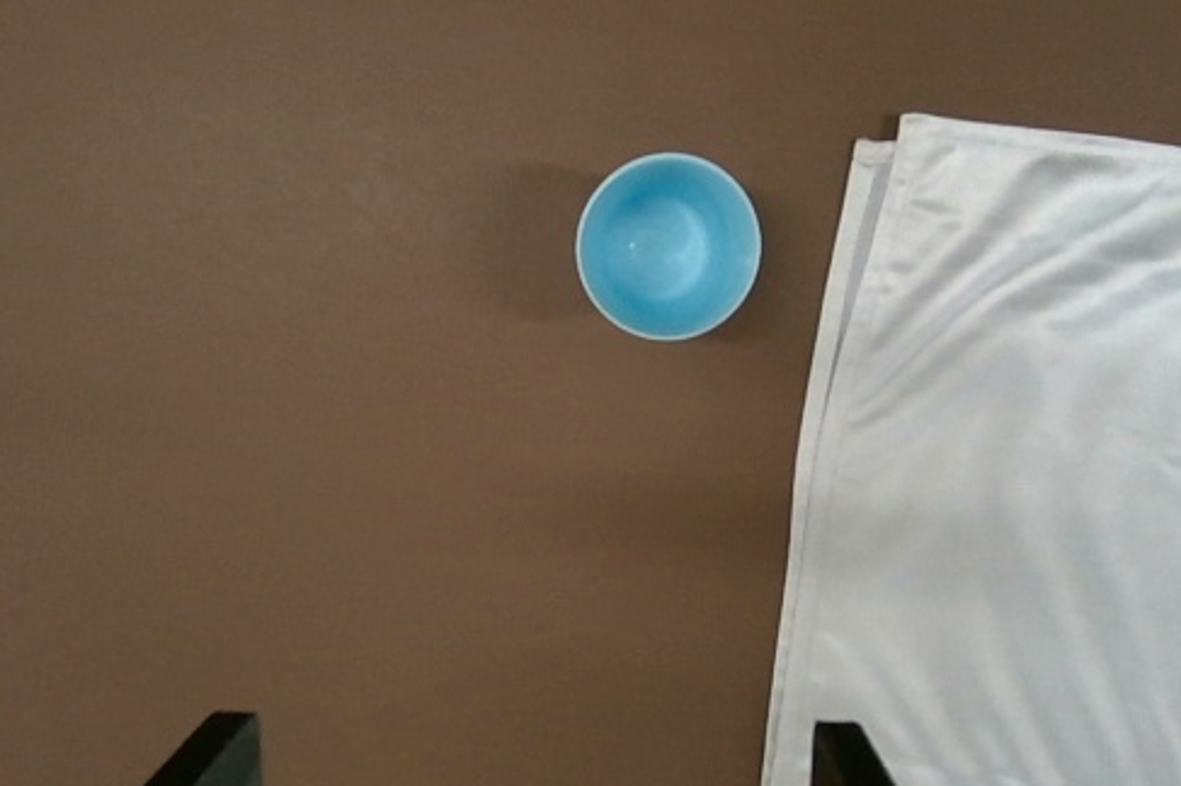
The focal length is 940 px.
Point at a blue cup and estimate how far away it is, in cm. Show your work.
Location: (668, 229)
Opposite edges: (669, 154), (669, 338)
Size in the image = 338 - 154 = 184 px
Real size ≈ 8.2 cm
Depth = focal length × real size / size in the image = 940 × 8.2 / 184 = 41.9 cm
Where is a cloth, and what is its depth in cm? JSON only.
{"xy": [1077, 549], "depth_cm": 49.6}
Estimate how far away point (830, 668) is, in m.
0.506
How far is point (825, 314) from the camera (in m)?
0.478
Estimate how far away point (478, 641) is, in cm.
50.4
